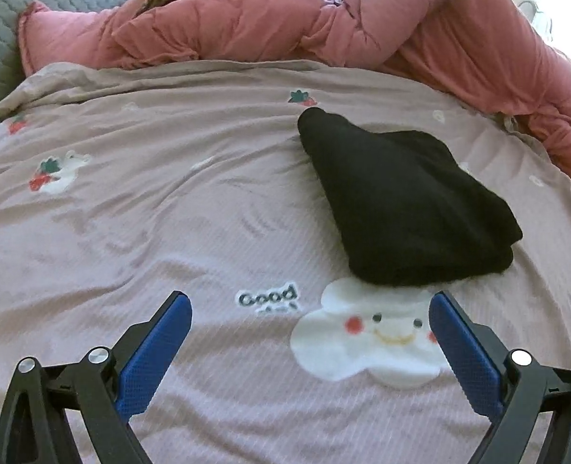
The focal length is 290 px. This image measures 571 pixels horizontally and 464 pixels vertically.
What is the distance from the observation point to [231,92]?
47.1 cm

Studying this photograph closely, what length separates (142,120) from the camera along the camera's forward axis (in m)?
0.402

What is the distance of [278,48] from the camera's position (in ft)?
1.737

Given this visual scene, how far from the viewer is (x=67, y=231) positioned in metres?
0.247

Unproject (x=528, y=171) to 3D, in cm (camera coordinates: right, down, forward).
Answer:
(47.0, -11.2, 42.0)

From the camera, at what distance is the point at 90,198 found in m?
0.283

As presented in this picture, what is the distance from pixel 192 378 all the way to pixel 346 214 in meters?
0.180

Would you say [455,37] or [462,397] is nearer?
[462,397]

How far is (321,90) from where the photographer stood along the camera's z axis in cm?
51.9

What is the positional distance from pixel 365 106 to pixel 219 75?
293mm

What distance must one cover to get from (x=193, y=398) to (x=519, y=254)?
362mm

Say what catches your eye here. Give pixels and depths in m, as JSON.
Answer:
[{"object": "mauve cloud-print bedsheet", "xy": [214, 412], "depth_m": 0.153}]

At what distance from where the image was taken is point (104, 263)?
0.764 ft

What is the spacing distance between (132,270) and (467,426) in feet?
0.959

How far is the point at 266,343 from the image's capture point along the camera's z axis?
7.59 inches

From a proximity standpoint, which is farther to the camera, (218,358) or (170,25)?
(170,25)

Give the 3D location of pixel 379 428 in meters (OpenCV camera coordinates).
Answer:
(0.057, 0.128, 0.152)

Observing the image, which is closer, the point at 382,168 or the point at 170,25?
the point at 382,168
